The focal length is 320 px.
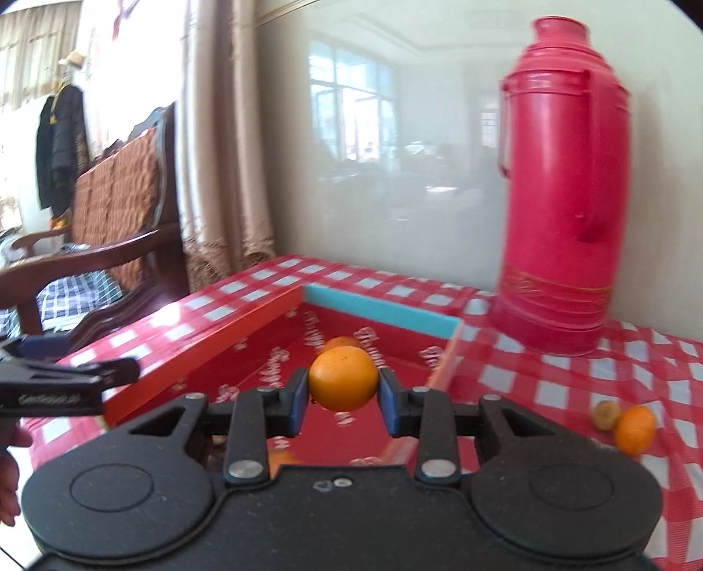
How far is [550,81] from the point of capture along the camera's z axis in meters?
0.204

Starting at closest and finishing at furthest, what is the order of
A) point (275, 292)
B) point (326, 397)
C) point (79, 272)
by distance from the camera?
point (326, 397), point (275, 292), point (79, 272)

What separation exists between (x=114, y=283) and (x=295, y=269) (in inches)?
26.83

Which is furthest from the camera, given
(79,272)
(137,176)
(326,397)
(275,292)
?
(137,176)

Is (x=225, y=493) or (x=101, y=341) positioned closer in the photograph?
(x=225, y=493)

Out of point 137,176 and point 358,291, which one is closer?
point 358,291

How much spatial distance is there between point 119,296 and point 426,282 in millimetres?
810

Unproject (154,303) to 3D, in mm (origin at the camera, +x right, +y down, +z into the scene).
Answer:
(-474, 13, 725)

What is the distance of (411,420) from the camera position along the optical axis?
0.301ft

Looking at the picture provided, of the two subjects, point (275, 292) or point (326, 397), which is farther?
point (275, 292)

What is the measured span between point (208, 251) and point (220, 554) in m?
0.649

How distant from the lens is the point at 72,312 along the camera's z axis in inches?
25.71

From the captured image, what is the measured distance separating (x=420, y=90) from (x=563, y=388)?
0.451 metres

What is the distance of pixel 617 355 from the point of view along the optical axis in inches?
10.53

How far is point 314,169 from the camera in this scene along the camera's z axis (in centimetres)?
59.3

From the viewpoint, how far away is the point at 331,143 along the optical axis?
55.3 cm

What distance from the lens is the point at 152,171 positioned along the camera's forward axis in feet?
2.249

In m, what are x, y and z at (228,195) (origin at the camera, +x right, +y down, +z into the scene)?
(-0.235, -0.209, 0.618)

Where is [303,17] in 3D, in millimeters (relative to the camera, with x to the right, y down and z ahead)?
(-81, -561, 472)

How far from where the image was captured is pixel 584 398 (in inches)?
9.02

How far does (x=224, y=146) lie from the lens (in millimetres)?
578

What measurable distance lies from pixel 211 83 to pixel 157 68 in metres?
0.895

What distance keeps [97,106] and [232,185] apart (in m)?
1.597
